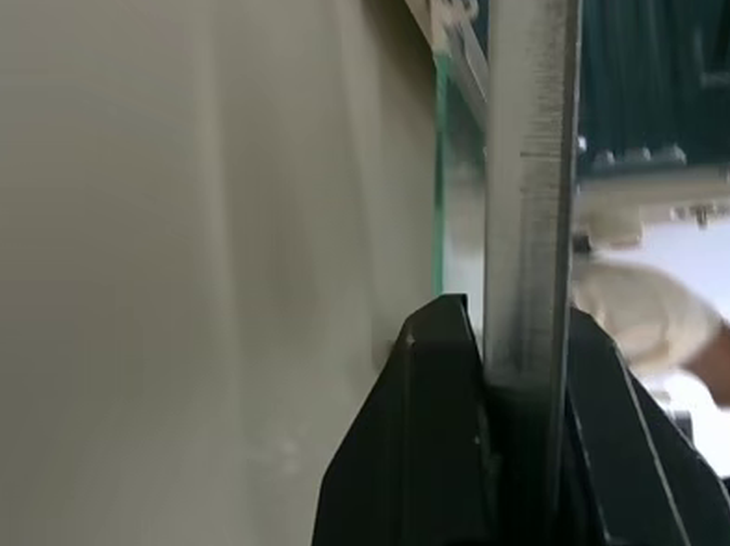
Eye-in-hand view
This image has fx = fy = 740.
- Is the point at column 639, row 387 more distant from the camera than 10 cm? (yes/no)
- no
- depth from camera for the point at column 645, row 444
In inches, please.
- approx. 2.4 in
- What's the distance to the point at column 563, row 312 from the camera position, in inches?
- approx. 2.4 in
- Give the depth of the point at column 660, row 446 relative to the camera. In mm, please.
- approx. 62 mm
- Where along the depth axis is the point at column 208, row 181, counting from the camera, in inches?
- approx. 6.6 in
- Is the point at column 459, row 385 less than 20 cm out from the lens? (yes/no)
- yes
